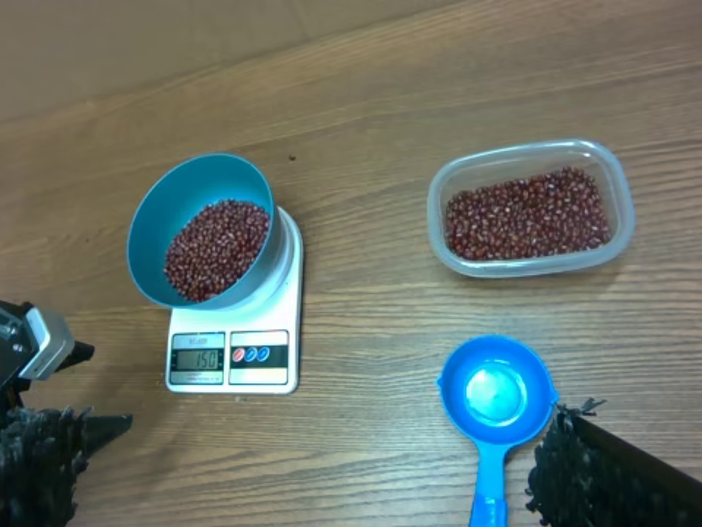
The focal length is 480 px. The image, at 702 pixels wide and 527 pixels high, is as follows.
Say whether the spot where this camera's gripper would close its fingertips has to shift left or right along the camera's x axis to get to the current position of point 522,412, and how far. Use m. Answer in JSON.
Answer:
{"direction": "right", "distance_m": 0.149}

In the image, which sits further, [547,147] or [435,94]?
[435,94]

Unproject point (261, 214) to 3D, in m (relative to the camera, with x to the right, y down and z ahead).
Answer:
(-0.098, -0.053, 0.510)

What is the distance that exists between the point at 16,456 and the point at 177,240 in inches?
18.54

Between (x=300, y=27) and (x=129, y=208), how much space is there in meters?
0.342

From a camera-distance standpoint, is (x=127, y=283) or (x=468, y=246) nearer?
(x=468, y=246)

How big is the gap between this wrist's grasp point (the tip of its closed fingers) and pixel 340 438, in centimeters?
38.3

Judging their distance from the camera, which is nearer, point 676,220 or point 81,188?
point 676,220

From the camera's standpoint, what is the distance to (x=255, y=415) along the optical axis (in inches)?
19.03

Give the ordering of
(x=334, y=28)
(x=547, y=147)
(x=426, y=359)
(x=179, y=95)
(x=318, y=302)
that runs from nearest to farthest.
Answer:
(x=547, y=147), (x=426, y=359), (x=318, y=302), (x=334, y=28), (x=179, y=95)

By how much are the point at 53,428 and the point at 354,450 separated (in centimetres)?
39.8

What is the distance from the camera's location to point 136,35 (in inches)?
25.36

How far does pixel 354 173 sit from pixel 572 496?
0.493 m

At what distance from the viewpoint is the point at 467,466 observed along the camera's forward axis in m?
0.418

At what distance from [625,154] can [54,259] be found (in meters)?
0.711

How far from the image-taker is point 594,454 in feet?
0.268

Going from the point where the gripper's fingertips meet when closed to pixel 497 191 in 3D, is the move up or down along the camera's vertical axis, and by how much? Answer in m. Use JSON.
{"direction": "up", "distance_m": 0.105}

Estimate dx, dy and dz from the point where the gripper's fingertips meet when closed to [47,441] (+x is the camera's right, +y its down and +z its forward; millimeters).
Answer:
(-46, -3, -16)

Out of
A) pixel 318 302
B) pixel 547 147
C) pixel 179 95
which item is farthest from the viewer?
pixel 179 95

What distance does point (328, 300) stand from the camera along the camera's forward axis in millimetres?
508

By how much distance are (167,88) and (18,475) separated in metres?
0.736

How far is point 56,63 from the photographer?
68.4 cm

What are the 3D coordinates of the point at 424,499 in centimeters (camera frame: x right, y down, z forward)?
(6.3, 20.5, 41.7)

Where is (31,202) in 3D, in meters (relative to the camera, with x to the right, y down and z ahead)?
(-0.495, -0.094, 0.695)

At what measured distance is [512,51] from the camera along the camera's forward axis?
0.560m

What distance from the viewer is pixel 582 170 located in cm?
43.7

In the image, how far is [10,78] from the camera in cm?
70.9
